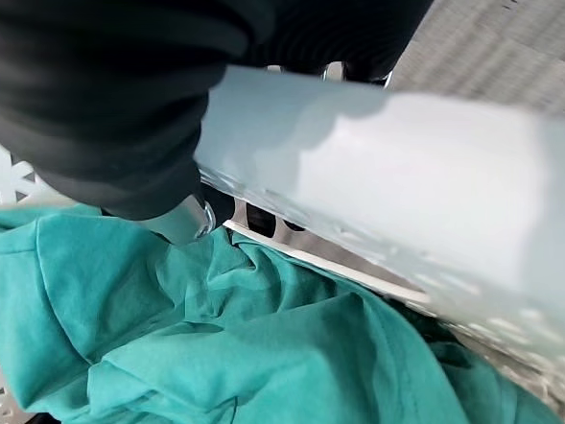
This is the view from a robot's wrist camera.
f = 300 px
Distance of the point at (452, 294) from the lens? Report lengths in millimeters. 75 millimetres
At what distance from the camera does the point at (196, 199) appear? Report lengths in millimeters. 87 millimetres
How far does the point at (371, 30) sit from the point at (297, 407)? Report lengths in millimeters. 120 millimetres
